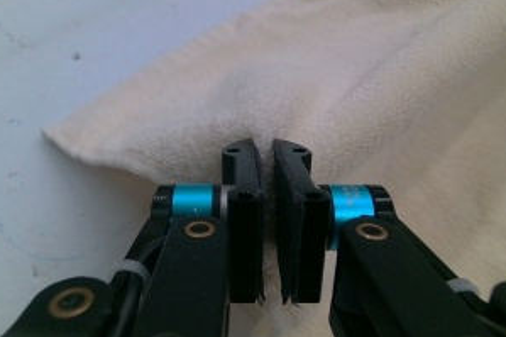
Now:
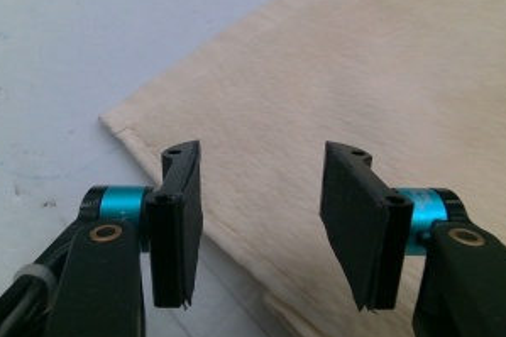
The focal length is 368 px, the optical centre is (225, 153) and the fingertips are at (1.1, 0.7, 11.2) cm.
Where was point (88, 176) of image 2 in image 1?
[99, 257]
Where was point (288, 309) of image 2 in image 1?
out of view
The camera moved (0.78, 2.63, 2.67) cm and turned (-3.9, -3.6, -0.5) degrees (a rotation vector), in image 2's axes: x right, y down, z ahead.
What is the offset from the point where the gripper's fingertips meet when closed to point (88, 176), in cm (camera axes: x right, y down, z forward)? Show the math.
Match in image 1: (99, 257)
Lens distortion: small
Corrected for the turn = (99, 257) rotated by (3.9, 3.6, 0.5) degrees = (125, 228)
Disparity in y = 228 - 176 = 52 px
Pixels from centre = 228 - 153 = 75 px
Depth = (focal length × move down - pixels from centre × move ahead) / disparity = (368 × 2.63 - 75 × 2.67) / 52 = (967.84 - 200.25) / 52 = 767.59 / 52 = 14.8 cm
Right of the camera = (x - centre x) × depth / focal length = (88 - 225) × 14.8 / 368 = -5.5 cm
Down from the camera = (y - centre y) × depth / focal length = (176 - 153) × 14.8 / 368 = 0.9 cm
Offset = (right, down, depth) - fingertips = (-5.5, 0.9, 14.8) - (1.1, 0.7, 11.2) = (-6.6, 0.2, 3.6) cm
Between the fingers? no
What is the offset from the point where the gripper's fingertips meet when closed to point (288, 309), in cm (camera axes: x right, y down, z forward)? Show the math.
Match in image 1: out of view, so can't triangulate
Depth by eye ≈ 12.7 cm
Right of the camera = (x - centre x) × depth / focal length = (288 - 225) × 12.7 / 368 = 2.2 cm
Down from the camera = (y - centre y) × depth / focal length = (309 - 153) × 12.7 / 368 = 5.4 cm
Offset = (right, down, depth) - fingertips = (2.2, 5.4, 12.7) - (1.1, 0.7, 11.2) = (1.1, 4.7, 1.5) cm
Between the fingers? no
